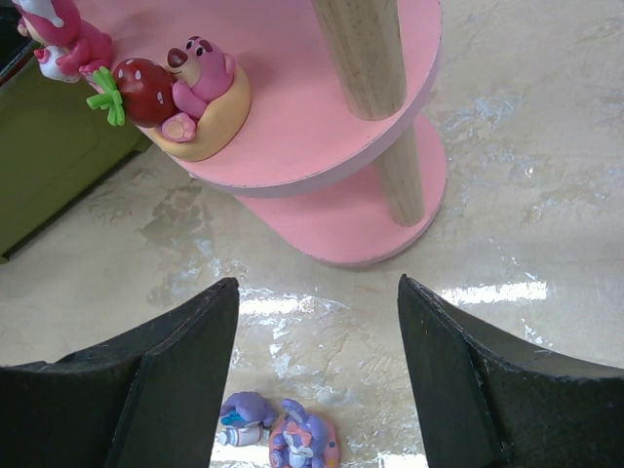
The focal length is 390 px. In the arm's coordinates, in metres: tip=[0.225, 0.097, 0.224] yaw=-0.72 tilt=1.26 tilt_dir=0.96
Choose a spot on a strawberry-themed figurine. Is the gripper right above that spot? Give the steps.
Strawberry-themed figurine: pixel (53, 21)
Spot straight below the gripper: (393, 341)
Offset right in the picture ≈ -0.152 m
Offset up in the picture ≈ 0.161 m
Picture right, in the arm's axes = (cos(yaw), sin(yaw)) = (cos(-0.72), sin(-0.72)) = (0.752, -0.659)
Picture up, in the arm's axes = (-sin(yaw), cos(yaw)) = (0.659, 0.752)
Move = offset right * picture right + offset up * picture up = -0.152 * (0.752, -0.659) + 0.161 * (0.659, 0.752) = (-0.008, 0.221) m
New position = tip + move = (0.225, 0.097) + (-0.008, 0.221) = (0.217, 0.318) m
Distance to move = sqrt((-0.008)^2 + 0.221^2) = 0.221 m
Lined up (within 0.02 m)? 0.221 >= 0.02, so no
